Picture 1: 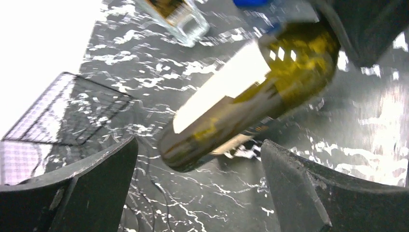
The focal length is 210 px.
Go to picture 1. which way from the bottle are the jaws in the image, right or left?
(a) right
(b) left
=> b
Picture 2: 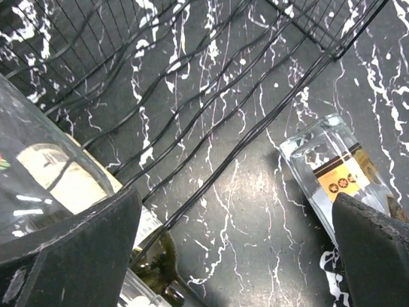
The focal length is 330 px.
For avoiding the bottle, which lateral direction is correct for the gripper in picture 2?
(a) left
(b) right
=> a
